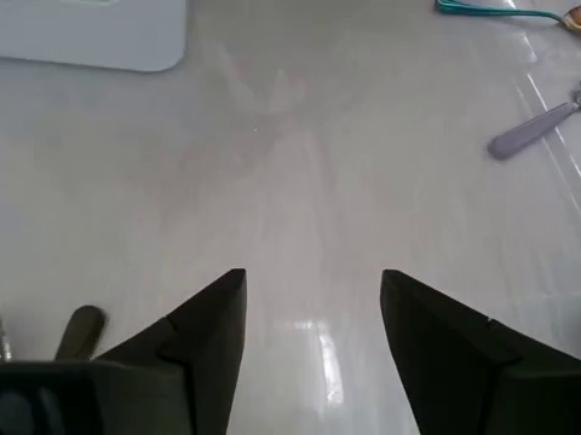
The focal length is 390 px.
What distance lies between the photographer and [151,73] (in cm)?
27.9

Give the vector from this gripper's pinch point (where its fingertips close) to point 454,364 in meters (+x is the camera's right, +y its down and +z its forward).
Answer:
(0.023, 0.007, -0.039)

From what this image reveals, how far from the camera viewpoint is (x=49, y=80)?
260 millimetres

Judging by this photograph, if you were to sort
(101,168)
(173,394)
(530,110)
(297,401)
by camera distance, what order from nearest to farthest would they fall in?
(173,394) < (297,401) < (101,168) < (530,110)

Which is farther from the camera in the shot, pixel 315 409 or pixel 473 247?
pixel 473 247

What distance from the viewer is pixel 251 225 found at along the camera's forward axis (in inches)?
9.64

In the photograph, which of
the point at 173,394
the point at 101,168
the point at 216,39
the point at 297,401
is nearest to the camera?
the point at 173,394

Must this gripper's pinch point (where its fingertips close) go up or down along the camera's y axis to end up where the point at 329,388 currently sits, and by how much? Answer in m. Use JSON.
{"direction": "down", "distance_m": 0.074}

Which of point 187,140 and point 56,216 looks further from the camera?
point 187,140

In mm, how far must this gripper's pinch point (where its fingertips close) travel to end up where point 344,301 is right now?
132

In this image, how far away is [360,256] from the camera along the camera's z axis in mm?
250

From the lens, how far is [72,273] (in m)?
0.212

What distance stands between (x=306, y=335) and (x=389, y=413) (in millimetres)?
61

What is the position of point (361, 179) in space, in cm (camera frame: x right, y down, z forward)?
(4.9, -2.6, 27.5)

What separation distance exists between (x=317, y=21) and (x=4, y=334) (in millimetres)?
314

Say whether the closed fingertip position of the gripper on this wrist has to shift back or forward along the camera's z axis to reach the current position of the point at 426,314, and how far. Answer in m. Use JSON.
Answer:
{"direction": "back", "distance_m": 0.029}

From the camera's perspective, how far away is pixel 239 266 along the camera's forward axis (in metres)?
0.232

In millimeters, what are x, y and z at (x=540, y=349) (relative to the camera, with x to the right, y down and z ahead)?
(41, 22, 65)

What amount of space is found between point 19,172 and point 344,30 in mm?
268

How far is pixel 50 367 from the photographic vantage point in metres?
0.035

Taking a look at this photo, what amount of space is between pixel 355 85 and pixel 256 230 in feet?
0.489

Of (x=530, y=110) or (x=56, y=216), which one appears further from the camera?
(x=530, y=110)

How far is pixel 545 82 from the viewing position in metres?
0.356

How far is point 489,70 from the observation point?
348 millimetres

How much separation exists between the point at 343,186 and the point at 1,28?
9.34 inches

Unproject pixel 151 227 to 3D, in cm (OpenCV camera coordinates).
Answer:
(-8.3, 0.6, 23.1)

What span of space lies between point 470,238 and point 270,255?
0.139 m
